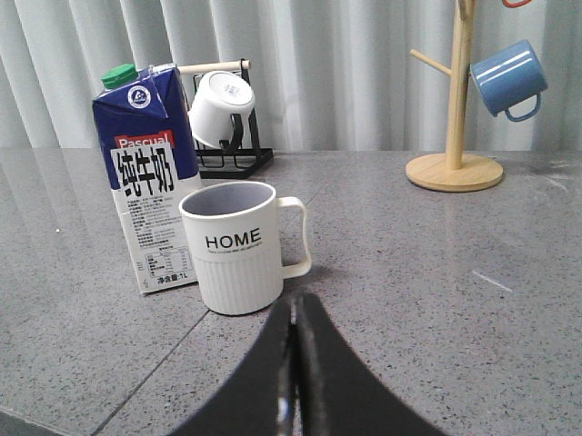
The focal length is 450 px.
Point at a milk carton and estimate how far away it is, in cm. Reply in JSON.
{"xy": [140, 111], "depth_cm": 37.7}
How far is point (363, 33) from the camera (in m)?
0.75
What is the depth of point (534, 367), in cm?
30.5
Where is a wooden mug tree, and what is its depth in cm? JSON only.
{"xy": [453, 170], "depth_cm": 62.8}
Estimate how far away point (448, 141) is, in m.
0.62
